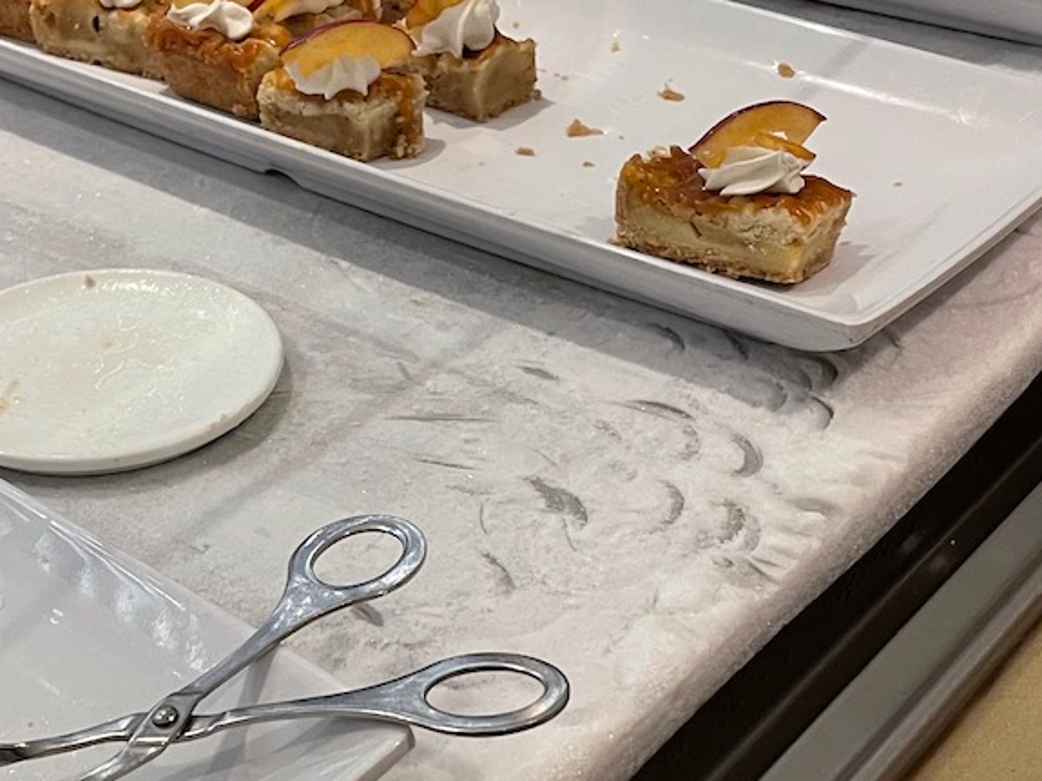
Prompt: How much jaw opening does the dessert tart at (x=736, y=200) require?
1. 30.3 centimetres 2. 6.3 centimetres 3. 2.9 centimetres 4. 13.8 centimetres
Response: 2. 6.3 centimetres

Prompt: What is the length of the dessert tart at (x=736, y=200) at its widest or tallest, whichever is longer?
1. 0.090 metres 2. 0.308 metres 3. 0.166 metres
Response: 1. 0.090 metres

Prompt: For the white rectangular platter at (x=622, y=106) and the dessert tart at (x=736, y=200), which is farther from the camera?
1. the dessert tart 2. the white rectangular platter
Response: 2. the white rectangular platter

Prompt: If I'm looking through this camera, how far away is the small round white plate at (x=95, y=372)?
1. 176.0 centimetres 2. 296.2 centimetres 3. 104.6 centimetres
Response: 3. 104.6 centimetres

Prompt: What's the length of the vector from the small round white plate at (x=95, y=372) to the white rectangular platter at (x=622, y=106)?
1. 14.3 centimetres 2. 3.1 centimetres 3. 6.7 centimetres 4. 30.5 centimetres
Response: 4. 30.5 centimetres

